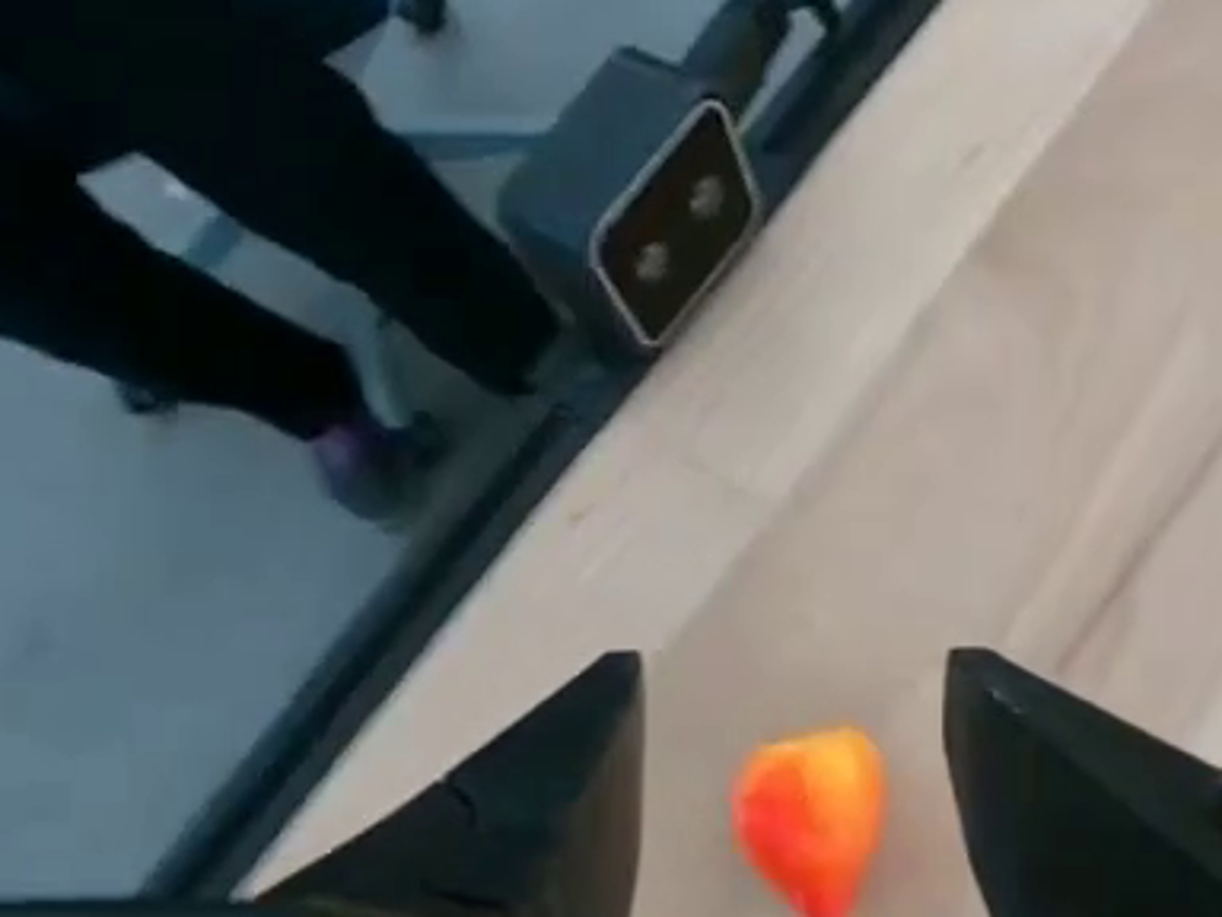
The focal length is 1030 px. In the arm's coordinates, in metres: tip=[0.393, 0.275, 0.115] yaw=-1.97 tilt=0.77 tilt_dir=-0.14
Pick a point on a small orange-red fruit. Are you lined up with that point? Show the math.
Small orange-red fruit: pixel (806, 823)
Where the gripper would land if lowered straight down: (861, 782)
Gap right in the image: about -0.010 m
Gap up in the image: about -0.007 m
Image right, in the arm's axes = (cos(yaw), sin(yaw)) = (cos(-1.97), sin(-1.97)) = (-0.389, -0.921)
Image up, in the arm's axes = (-sin(yaw), cos(yaw)) = (0.921, -0.389)
Move = gap right * image right + gap up * image up = -0.010 * (-0.389, -0.921) + (-0.007) * (0.921, -0.389) = (-0.003, 0.012) m
New position = tip + move = (0.393, 0.275) + (-0.003, 0.012) = (0.390, 0.287) m
Length of the move = sqrt((-0.003)^2 + 0.012^2) = 0.012 m
Lined up (within 0.02 m)? 0.012 < 0.02, so yes
